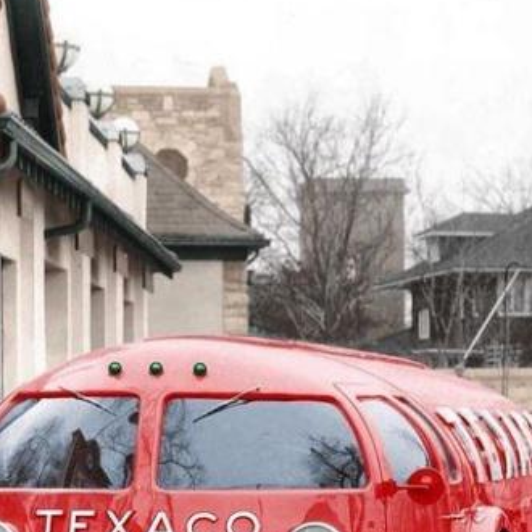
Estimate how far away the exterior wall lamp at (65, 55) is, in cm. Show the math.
Opposite edges: (63, 40), (63, 74)
Real size ≈ 36.6 cm
Apparent size = 74 - 40 = 34 px
Focal length ≈ 2050 px
Distance = focal length · real size / apparent size = 2050 · 36.6 / 34 = 2206.8 cm
